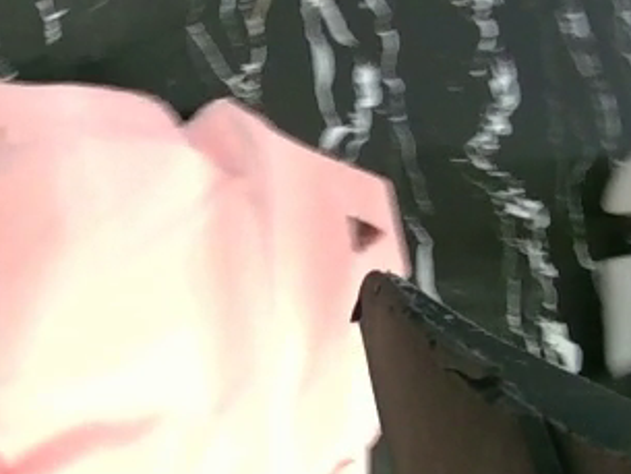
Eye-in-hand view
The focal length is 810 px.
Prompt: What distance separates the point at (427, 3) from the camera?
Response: 0.420 metres.

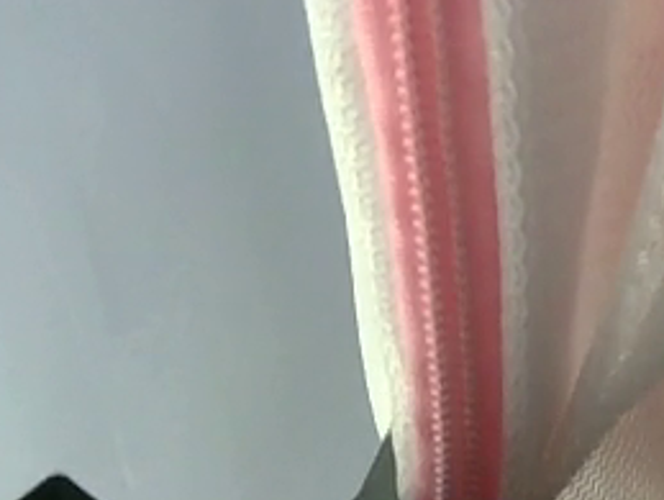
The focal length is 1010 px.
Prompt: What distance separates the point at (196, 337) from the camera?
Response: 0.644 metres.

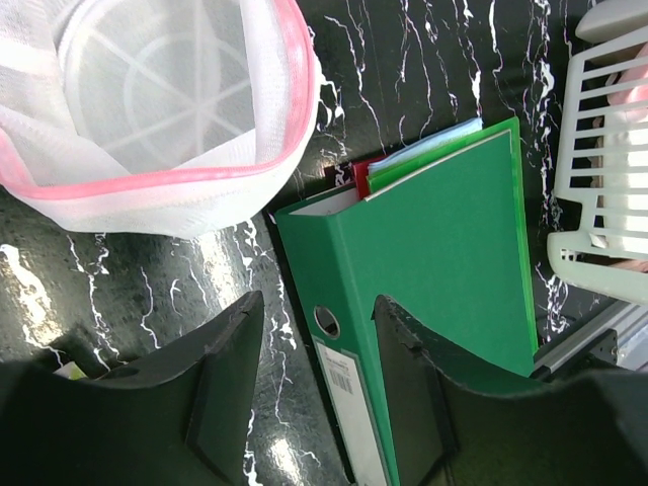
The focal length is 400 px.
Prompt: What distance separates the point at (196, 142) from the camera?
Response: 0.273 metres.

